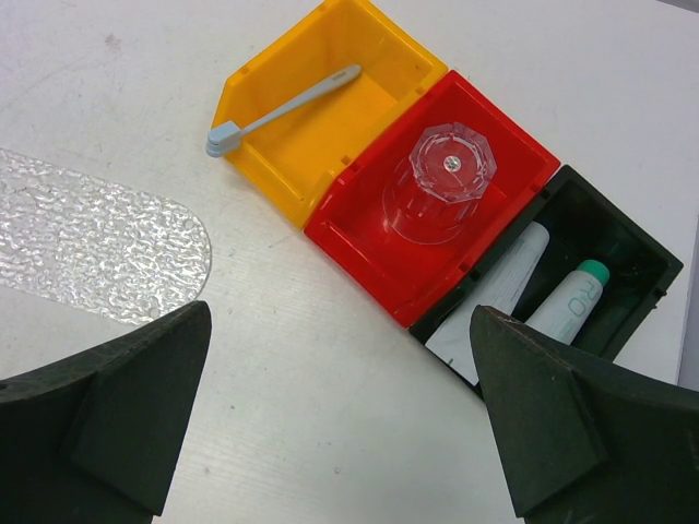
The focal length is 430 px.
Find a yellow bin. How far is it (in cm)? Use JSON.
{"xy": [297, 153], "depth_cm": 41.6}
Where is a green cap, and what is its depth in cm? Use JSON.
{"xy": [595, 268], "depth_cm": 37.5}
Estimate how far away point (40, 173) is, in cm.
39.9
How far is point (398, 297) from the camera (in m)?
0.350
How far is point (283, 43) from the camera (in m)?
0.353
